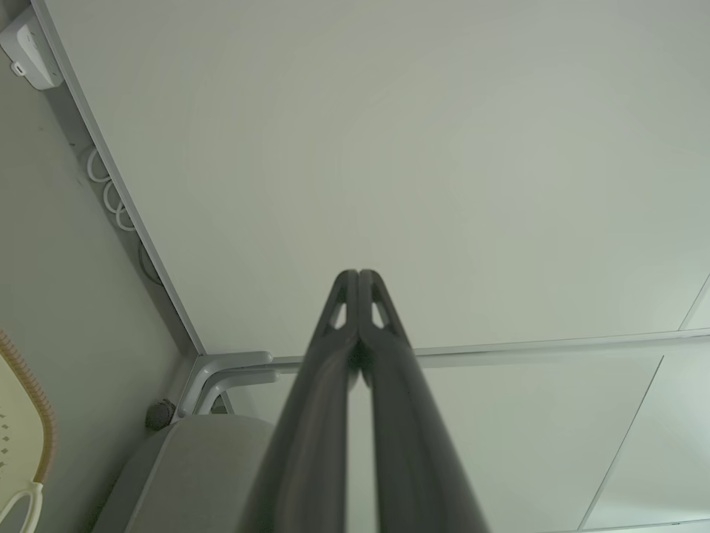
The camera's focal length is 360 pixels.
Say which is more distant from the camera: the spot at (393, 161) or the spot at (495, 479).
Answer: spot at (495, 479)
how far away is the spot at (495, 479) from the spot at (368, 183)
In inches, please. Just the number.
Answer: 46.0
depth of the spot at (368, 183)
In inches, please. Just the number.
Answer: 25.3
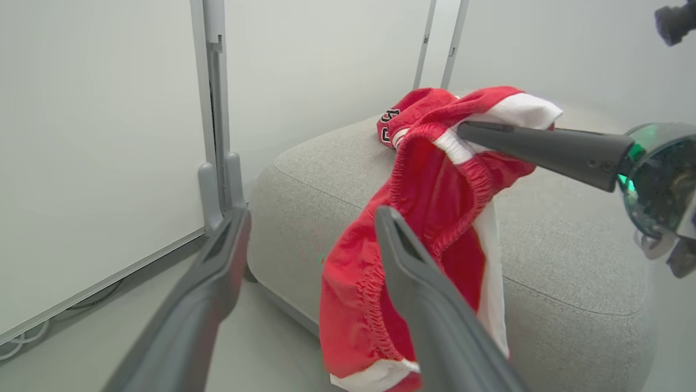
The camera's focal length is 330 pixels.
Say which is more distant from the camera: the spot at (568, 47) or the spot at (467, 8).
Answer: spot at (467, 8)
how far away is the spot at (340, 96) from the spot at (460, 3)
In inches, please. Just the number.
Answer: 27.0
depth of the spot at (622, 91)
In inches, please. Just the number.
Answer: 42.3
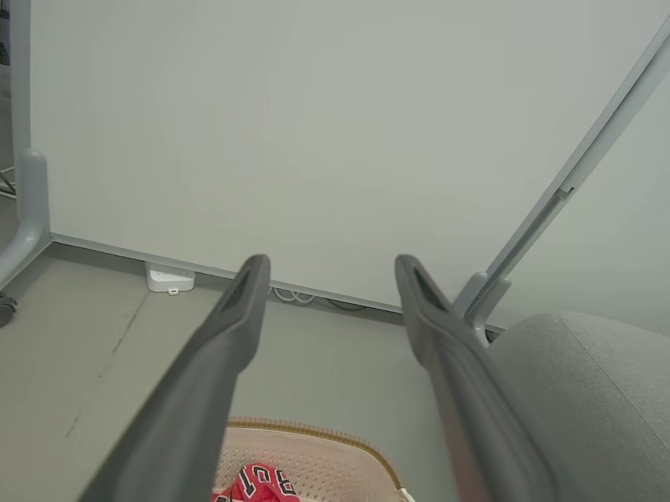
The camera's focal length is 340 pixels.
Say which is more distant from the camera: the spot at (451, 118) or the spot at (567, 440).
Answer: spot at (451, 118)
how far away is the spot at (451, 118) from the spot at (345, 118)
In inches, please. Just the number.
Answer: 7.8
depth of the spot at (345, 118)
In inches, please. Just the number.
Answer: 23.2
